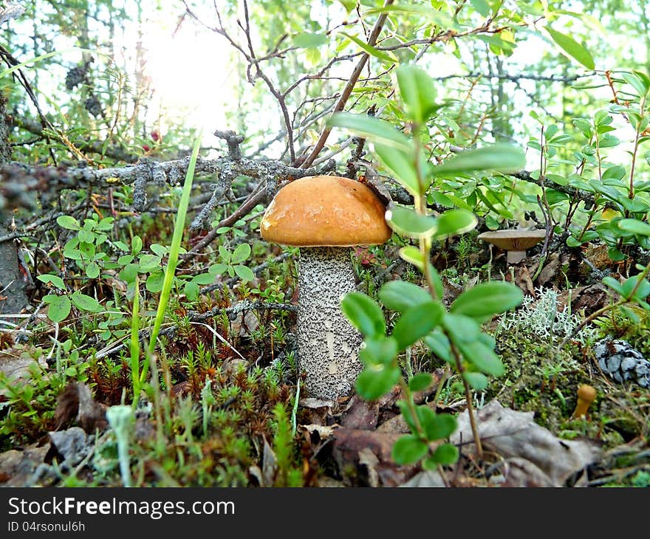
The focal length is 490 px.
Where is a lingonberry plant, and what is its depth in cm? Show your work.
Location: (416, 299)
Opposite edges: (419, 69), (430, 464)
Span in the image = √((430 - 419)² + (464 - 69)²) = 395 px
True span ≈ 14.8 cm
Depth = focal length · true span / span in the image = 490 · 14.8 / 395 = 18.4 cm
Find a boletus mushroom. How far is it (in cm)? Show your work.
Location: (326, 271)
Opposite edges: (324, 176), (329, 397)
Span in the image = √((329 - 324)² + (397 - 176)²) = 221 px
True span ≈ 14.1 cm
Depth = focal length · true span / span in the image = 490 · 14.1 / 221 = 31.3 cm
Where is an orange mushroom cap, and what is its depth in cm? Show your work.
Location: (325, 214)
Opposite edges: (264, 214), (384, 213)
Span in the image = √((384 - 264)² + (214 - 213)²) = 120 px
True span ≈ 6.8 cm
Depth = focal length · true span / span in the image = 490 · 6.8 / 120 = 27.8 cm
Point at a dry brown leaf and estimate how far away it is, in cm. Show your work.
Location: (526, 441)
Opposite edges: (458, 418), (589, 464)
Span in the image = √((589 - 458)² + (464 - 418)²) = 139 px
True span ≈ 6.4 cm
Depth = focal length · true span / span in the image = 490 · 6.4 / 139 = 22.6 cm
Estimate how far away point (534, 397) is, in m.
0.263
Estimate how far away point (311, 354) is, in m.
0.321
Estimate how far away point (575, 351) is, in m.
0.284
